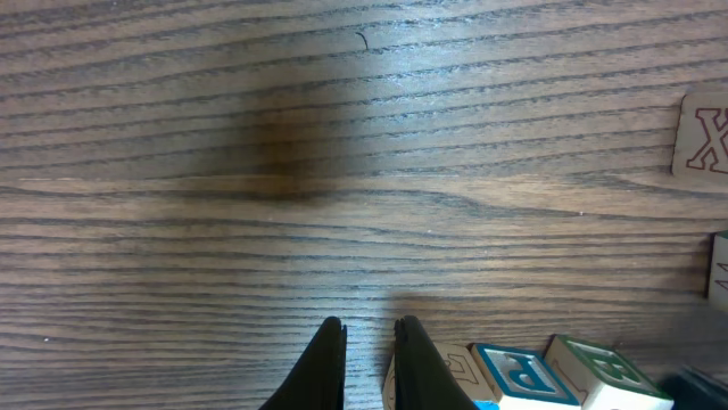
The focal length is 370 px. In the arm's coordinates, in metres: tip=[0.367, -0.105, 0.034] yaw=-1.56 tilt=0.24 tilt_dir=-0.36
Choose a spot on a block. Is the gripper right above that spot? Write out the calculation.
Block: pixel (610, 386)
Spot straight below the gripper: (353, 272)
Gap right in the image ≈ 0.088 m
Gap up in the image ≈ -0.034 m
Image right, in the arm's axes = (cos(yaw), sin(yaw)) = (cos(-1.56), sin(-1.56)) = (0.011, -1.000)
Image up, in the arm's axes = (-sin(yaw), cos(yaw)) = (1.000, 0.011)
Move = gap right × image right + gap up × image up = 0.088 × (0.011, -1.000) + (-0.034) × (1.000, 0.011) = (-0.033, -0.088) m
Target = tip + move = (0.367, -0.105) + (-0.033, -0.088) = (0.334, -0.193) m
Distance to move = √((-0.033)² + (-0.088)²) = 0.094 m
Lined up (within 0.02 m)? 0.094 ≥ 0.02, so no
